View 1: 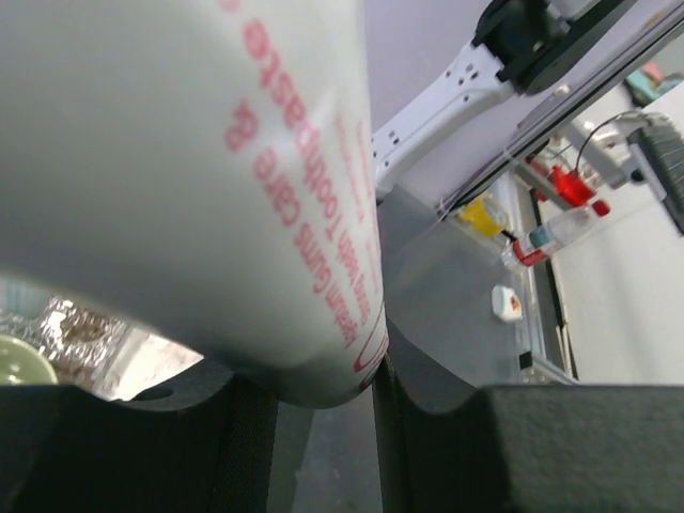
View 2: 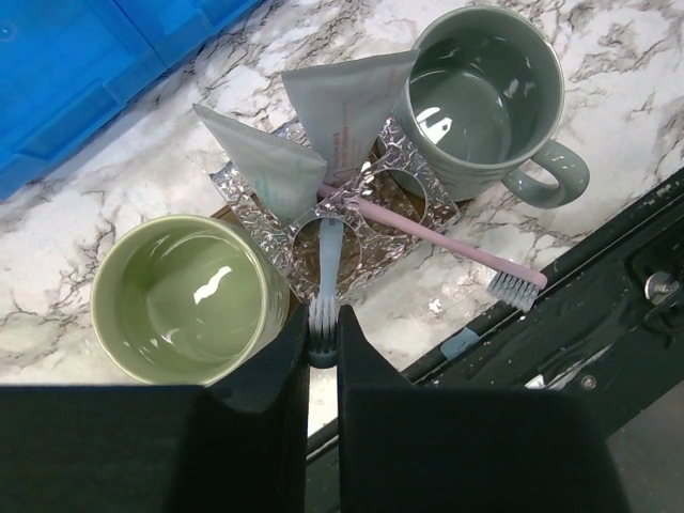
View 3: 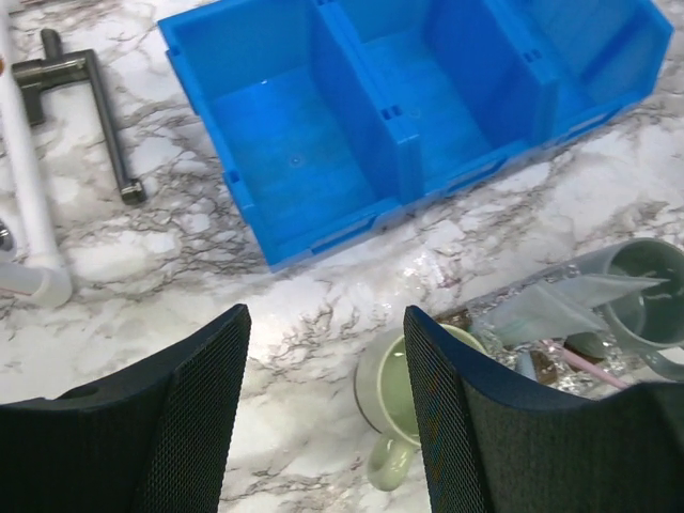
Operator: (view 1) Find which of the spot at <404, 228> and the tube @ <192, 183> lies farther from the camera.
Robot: The spot at <404, 228> is the more distant one.
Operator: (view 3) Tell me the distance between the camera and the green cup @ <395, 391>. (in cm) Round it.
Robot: That's 38 cm.
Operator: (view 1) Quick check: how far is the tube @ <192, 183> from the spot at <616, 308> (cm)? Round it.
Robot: My estimate is 278 cm.
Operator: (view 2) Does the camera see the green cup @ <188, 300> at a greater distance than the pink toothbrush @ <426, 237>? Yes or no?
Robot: yes
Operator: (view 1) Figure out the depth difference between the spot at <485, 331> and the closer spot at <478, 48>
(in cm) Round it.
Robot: Around 34 cm deeper.
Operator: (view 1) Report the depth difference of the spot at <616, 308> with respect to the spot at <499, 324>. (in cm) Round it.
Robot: The spot at <616, 308> sits 154 cm further back.
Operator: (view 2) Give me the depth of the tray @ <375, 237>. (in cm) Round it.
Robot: I'd say 23 cm.
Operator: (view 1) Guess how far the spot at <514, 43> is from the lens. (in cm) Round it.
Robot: It's 40 cm away.
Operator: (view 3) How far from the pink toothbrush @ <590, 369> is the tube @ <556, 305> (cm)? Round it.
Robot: About 10 cm apart.
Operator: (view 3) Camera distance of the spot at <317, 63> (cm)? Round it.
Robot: Depth: 46 cm.
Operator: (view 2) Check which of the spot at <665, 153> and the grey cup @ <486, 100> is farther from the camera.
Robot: The spot at <665, 153> is further away.
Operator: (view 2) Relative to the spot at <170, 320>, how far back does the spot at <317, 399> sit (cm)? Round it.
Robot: It's 4 cm farther away.
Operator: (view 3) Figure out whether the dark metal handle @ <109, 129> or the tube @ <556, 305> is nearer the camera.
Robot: The tube is nearer.
